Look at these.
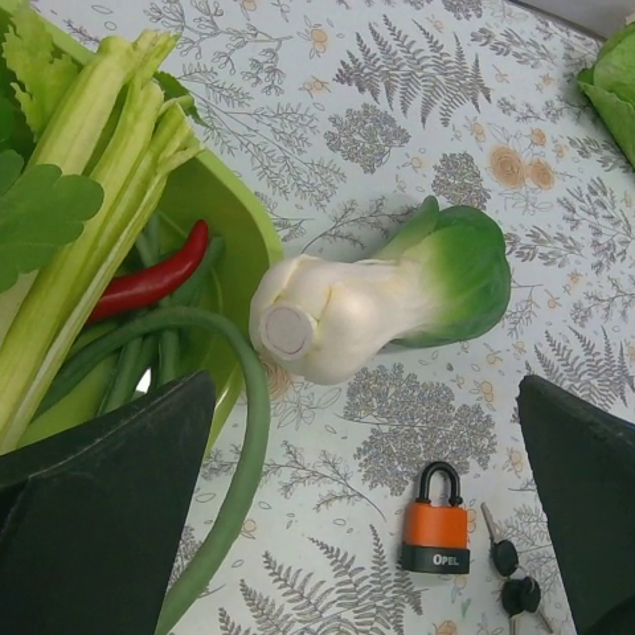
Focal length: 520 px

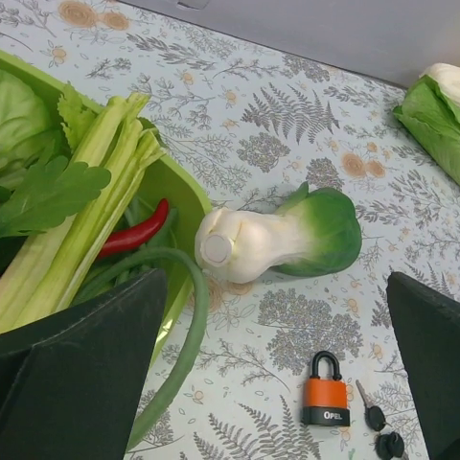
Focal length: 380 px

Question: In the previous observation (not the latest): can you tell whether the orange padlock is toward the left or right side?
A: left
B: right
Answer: B: right

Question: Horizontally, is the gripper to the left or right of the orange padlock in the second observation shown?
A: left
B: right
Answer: A: left

